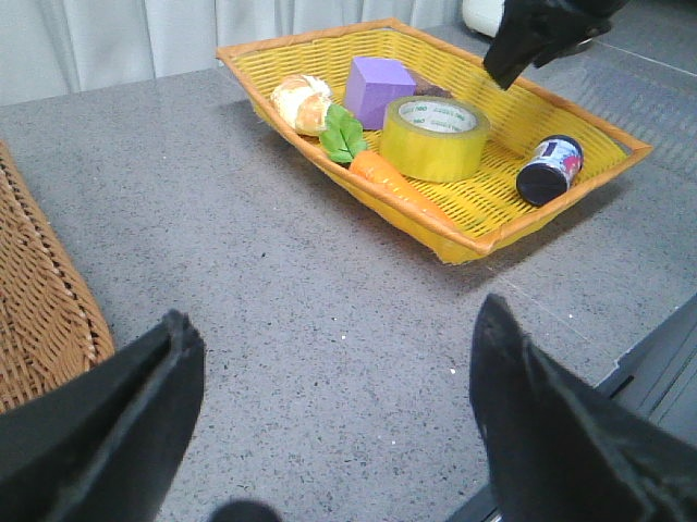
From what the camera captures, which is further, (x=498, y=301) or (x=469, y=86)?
(x=469, y=86)

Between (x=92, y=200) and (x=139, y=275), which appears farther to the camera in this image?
(x=92, y=200)

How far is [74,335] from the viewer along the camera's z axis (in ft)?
0.98

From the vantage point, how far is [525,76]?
32.79 inches

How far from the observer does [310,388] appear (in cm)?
35.2

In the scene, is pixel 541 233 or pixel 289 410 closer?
pixel 289 410

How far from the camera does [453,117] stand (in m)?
0.58

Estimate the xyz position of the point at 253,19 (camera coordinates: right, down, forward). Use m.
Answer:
(-0.136, -0.309, 0.761)

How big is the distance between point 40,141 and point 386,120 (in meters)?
0.36

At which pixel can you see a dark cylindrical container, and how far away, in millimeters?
(548, 169), 499 millimeters

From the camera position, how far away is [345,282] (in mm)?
434

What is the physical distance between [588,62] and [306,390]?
2.639 ft

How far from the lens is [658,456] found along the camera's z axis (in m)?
0.07

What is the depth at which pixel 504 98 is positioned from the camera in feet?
2.08

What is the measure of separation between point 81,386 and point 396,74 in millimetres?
579

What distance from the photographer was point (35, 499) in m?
0.06

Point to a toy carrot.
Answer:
[387,179]

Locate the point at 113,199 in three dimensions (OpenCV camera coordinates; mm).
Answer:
(-219, -35, 500)

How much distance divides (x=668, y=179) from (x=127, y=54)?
26.24 inches

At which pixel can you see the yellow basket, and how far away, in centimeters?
[501, 197], 53.9 centimeters
